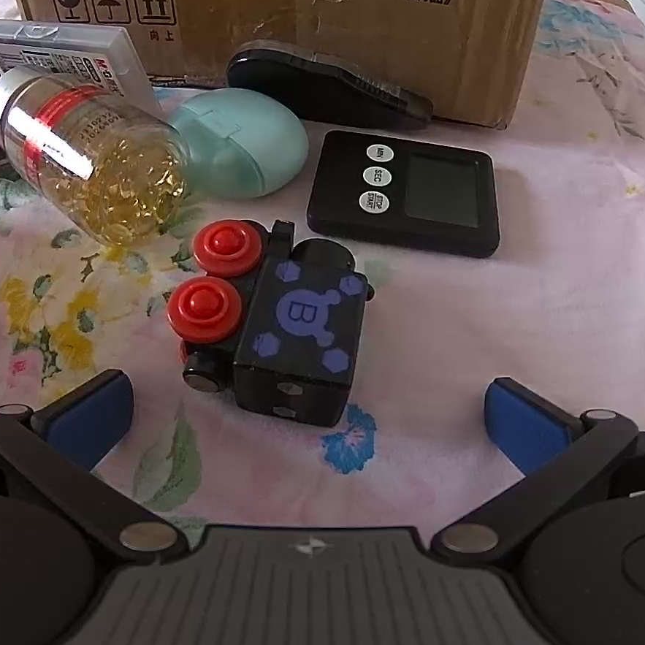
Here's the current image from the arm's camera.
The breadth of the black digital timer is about sixty-eight millimetres.
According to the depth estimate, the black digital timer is one hundred ninety-six millimetres from the camera.
